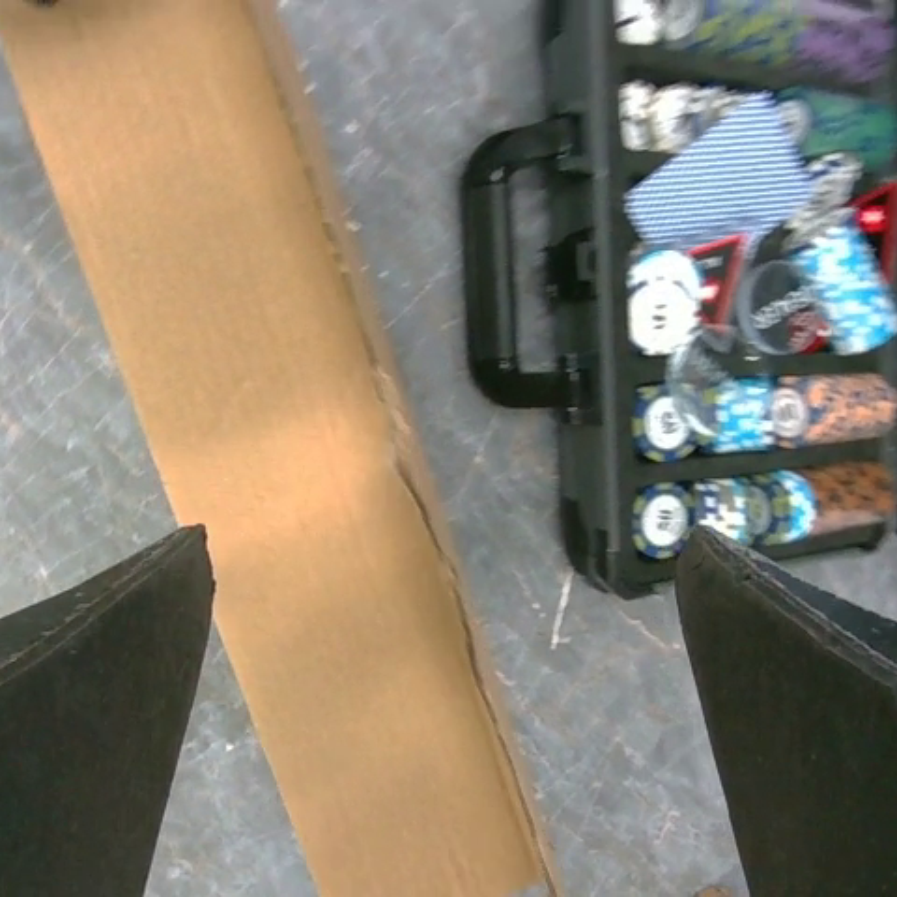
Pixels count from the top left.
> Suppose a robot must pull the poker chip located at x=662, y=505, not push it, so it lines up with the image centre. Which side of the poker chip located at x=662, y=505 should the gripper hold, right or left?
Left.
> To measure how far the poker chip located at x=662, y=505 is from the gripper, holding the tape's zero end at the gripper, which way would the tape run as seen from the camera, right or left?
Right.
